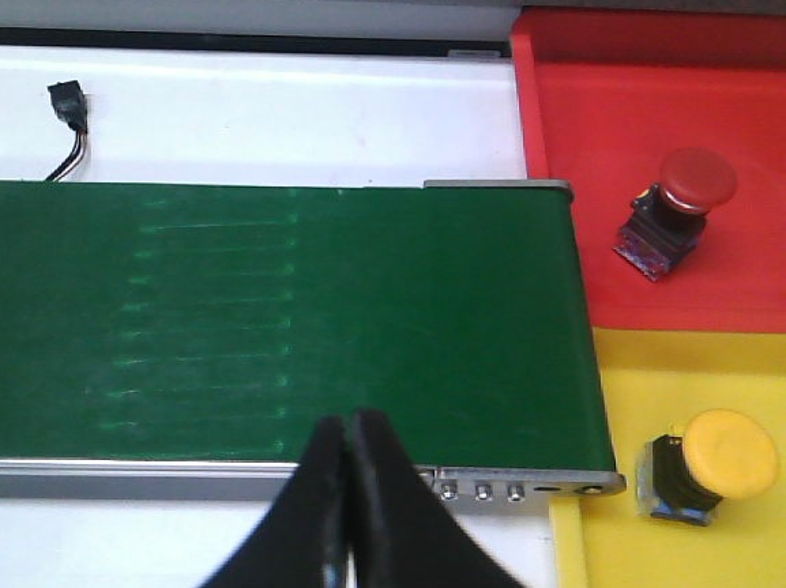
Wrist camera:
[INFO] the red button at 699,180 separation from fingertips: 30.4 cm
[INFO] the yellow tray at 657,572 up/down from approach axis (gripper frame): down: 17.3 cm
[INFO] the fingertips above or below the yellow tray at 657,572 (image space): above
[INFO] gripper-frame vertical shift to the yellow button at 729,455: down: 9.2 cm
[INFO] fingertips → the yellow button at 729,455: 22.5 cm
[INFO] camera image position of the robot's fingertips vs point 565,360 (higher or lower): lower
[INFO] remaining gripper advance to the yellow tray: 15.9 cm
